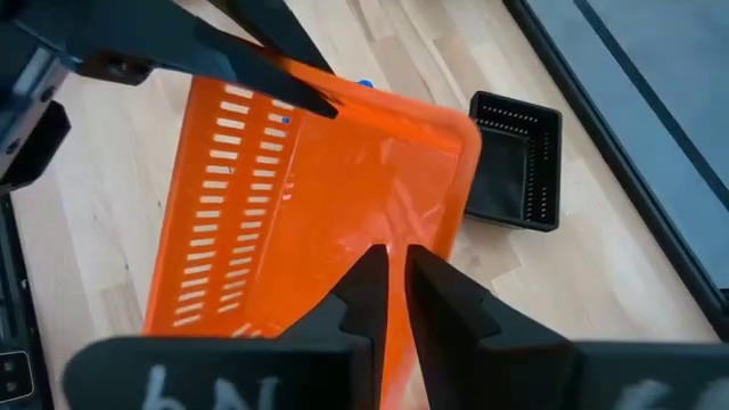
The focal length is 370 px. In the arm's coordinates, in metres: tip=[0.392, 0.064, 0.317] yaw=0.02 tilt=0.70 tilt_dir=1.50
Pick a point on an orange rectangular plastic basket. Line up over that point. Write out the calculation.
Orange rectangular plastic basket: pixel (302, 187)
Spot straight below the gripper: (350, 318)
Offset right in the picture ≈ -0.037 m
Offset up in the picture ≈ 0.056 m
Picture right, in the arm's axes = (cos(yaw), sin(yaw)) = (cos(0.02), sin(0.02)) = (1.000, 0.020)
Picture up, in the arm's axes = (-sin(yaw), cos(yaw)) = (-0.020, 1.000)
Move = offset right * picture right + offset up * picture up = -0.037 * (1.000, 0.020) + 0.056 * (-0.020, 1.000) = (-0.038, 0.055) m
Goal = tip + move = (0.392, 0.064) + (-0.038, 0.055) = (0.354, 0.119) m
Distance to move = sqrt((-0.038)^2 + 0.055^2) = 0.067 m
Lined up already (within 0.02 m)? 0.067 >= 0.02, so no
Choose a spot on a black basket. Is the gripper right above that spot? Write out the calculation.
Black basket: pixel (515, 189)
Spot straight below the gripper: (350, 318)
Offset right in the picture ≈ 0.211 m
Offset up in the picture ≈ 0.161 m
Picture right, in the arm's axes = (cos(yaw), sin(yaw)) = (cos(0.02), sin(0.02)) = (1.000, 0.020)
Picture up, in the arm's axes = (-sin(yaw), cos(yaw)) = (-0.020, 1.000)
Move = offset right * picture right + offset up * picture up = 0.211 * (1.000, 0.020) + 0.161 * (-0.020, 1.000) = (0.208, 0.165) m
Goal = tip + move = (0.392, 0.064) + (0.208, 0.165) = (0.600, 0.229) m
Distance to move = sqrt(0.208^2 + 0.165^2) = 0.265 m
Lined up (within 0.02 m)? 0.265 >= 0.02, so no
